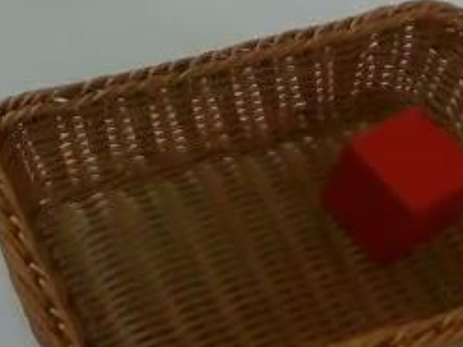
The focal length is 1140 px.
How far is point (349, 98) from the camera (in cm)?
63.8
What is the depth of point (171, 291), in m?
0.567
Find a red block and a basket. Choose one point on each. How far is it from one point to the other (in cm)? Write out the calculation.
Red block: pixel (403, 181), depth ~ 55.0 cm
Basket: pixel (194, 295), depth ~ 56.6 cm
Offset across the image ~ 11.4 cm
Depth offset = 56.6 - 55.0 = 1.6 cm
Distance = sqrt(offset across the image**2 + depth offset**2) = sqrt(11.4**2 + 1.6**2) = 11.5 cm
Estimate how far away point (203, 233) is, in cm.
58.9
